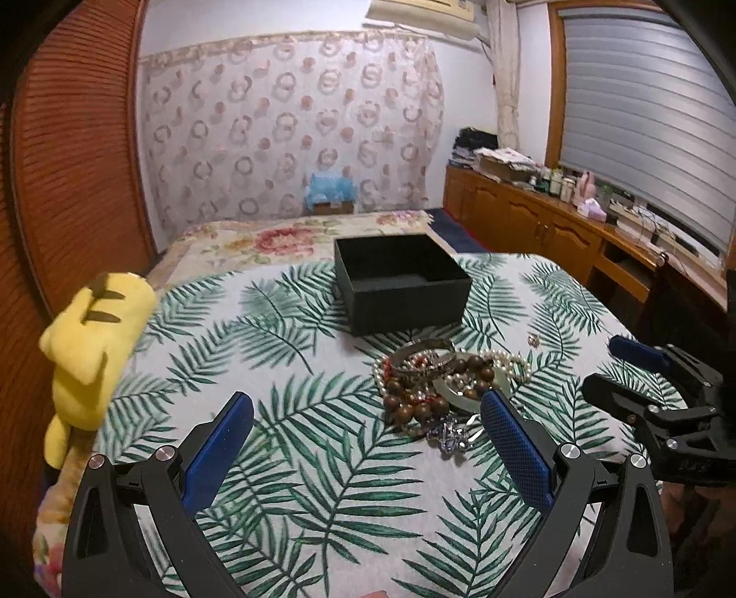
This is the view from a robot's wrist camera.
### The leaf-print cloth located at (x=294, y=359) closer than 0.14 metres to the lens? Answer not visible if you can't see it.
no

### Depth of the point at (x=389, y=167) from the viewer, in metres? A rough figure will do.
2.02 metres

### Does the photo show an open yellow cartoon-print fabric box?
no

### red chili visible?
no

